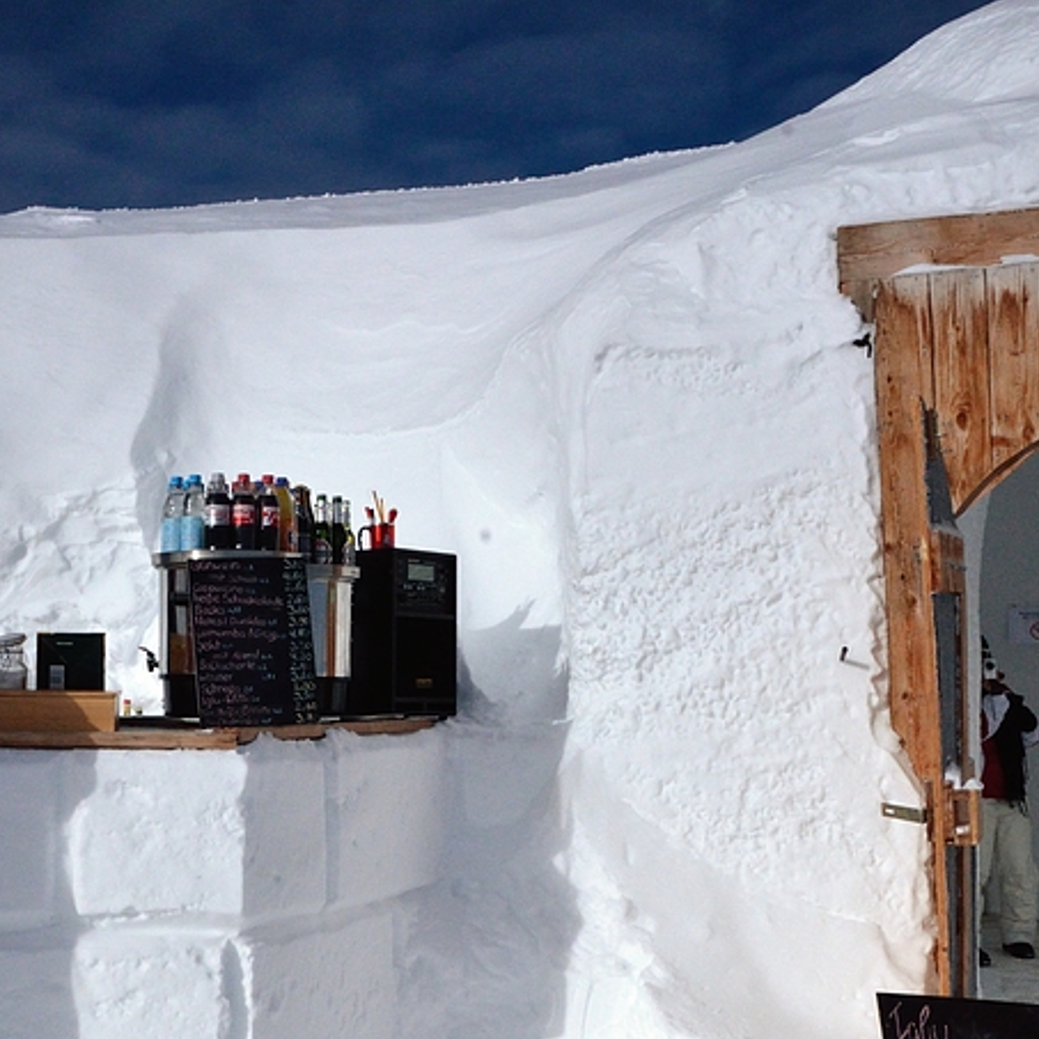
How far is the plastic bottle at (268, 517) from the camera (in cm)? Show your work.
Edges: (269, 475), (269, 550)
Actual size ~ 18.6 cm
Size in pixels = 550 - 475 = 75 px
Focal length ~ 1530 px
Distance = focal length * actual size / size in pixels = 1530 * 18.6 / 75 = 379.4 cm
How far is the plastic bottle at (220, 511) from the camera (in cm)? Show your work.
Edges: (216, 472), (219, 550)
Actual size ~ 19.0 cm
Size in pixels = sqrt((219 - 216)**2 + (550 - 472)**2) = 78 px
Distance = focal length * actual size / size in pixels = 1530 * 19.0 / 78 = 372.7 cm
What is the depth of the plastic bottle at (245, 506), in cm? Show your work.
Edges: (244, 472), (245, 550)
Actual size ~ 18.9 cm
Size in pixels = sqrt((245 - 244)**2 + (550 - 472)**2) = 78 px
Distance = focal length * actual size / size in pixels = 1530 * 18.9 / 78 = 370.7 cm
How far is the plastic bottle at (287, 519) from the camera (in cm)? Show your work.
Edges: (283, 477), (290, 552)
Actual size ~ 19.5 cm
Size in pixels = sqrt((290 - 283)**2 + (552 - 477)**2) = 75 px
Distance = focal length * actual size / size in pixels = 1530 * 19.5 / 75 = 397.8 cm
